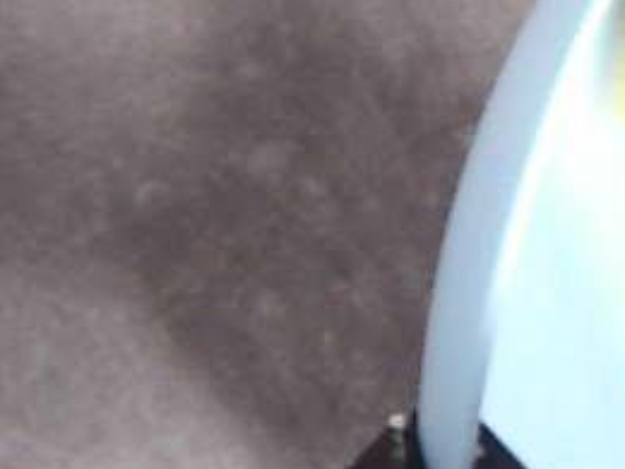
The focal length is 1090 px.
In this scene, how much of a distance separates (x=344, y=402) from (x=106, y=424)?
5.2cm

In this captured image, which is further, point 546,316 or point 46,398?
point 46,398

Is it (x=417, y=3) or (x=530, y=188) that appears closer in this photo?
(x=530, y=188)

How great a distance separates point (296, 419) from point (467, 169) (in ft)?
0.416

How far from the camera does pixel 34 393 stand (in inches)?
9.19

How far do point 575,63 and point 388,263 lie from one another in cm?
14.6

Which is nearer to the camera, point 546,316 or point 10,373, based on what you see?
point 546,316

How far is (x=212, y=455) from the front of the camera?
9.47 inches

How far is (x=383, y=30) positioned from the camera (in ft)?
0.901

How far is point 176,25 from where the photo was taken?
0.848ft

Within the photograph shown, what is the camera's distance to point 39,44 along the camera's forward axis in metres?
0.248

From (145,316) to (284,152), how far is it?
0.165 ft

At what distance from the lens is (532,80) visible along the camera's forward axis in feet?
0.409

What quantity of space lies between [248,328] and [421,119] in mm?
69

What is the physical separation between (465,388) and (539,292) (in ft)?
0.117

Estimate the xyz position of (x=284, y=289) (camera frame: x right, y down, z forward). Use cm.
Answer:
(-0.6, 1.3, 25.3)

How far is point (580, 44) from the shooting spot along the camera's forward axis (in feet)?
0.388

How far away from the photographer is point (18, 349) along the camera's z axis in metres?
0.234

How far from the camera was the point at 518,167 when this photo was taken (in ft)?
0.384

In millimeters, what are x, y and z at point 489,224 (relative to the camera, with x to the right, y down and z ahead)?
(19, -1, 119)

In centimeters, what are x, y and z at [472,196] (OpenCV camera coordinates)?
(1.9, -0.5, 12.8)

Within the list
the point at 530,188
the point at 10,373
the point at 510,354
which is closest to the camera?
the point at 530,188

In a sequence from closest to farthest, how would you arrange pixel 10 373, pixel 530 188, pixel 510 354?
pixel 530 188, pixel 510 354, pixel 10 373
